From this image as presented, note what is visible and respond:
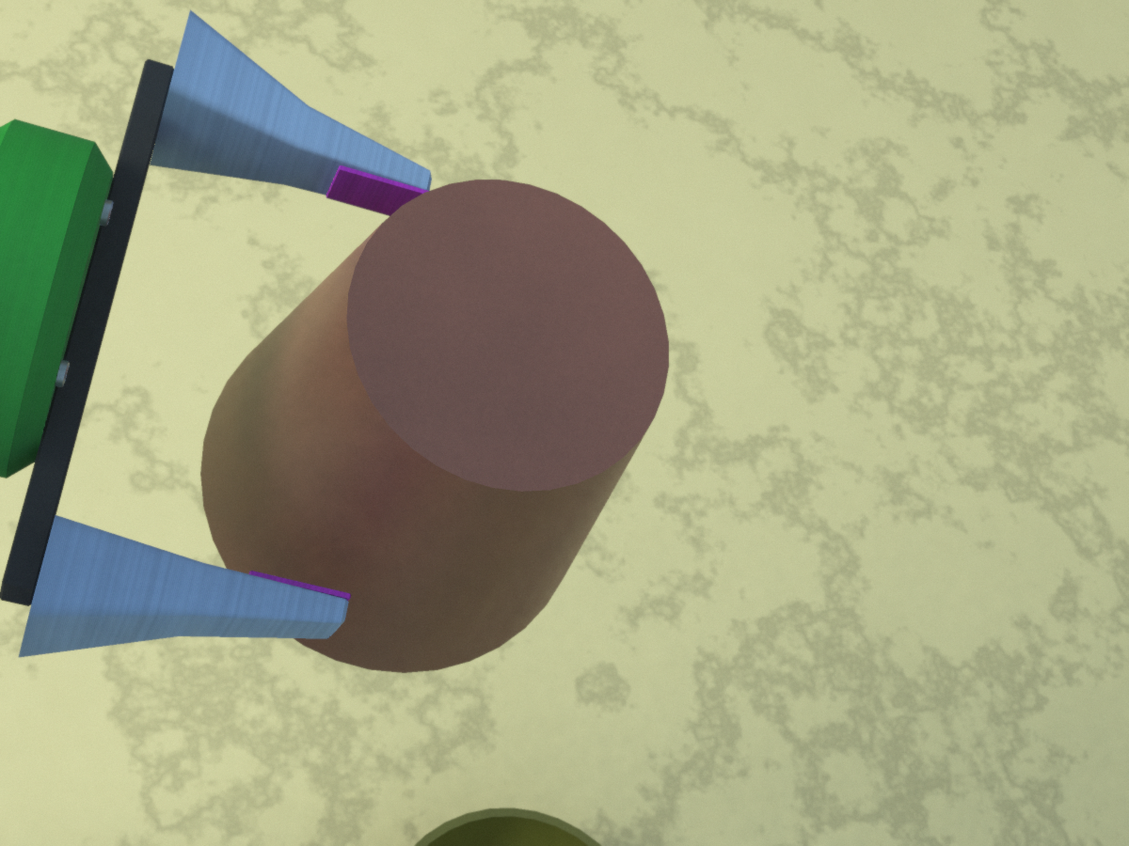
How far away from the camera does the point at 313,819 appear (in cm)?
64.5

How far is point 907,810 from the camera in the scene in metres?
0.71

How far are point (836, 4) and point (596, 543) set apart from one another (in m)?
0.35

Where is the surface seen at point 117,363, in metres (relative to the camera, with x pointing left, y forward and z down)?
(0.171, 0.713, -0.023)

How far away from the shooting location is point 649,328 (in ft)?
1.14

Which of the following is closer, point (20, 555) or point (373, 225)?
point (20, 555)

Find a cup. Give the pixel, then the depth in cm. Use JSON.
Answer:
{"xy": [440, 422], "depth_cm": 32.7}

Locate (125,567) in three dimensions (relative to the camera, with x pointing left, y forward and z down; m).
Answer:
(0.078, 0.332, 0.026)

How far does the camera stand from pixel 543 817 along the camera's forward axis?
2.071 feet

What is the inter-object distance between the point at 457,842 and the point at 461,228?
1.111ft

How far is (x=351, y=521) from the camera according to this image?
0.35 meters

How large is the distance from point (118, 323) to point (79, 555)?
40.9 cm

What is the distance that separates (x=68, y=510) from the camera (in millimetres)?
676

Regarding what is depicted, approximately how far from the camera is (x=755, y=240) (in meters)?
0.84

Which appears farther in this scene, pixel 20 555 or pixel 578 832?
pixel 578 832

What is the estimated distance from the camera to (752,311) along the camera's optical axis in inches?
32.14

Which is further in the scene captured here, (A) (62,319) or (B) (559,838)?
(B) (559,838)

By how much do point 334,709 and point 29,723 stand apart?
10.5cm
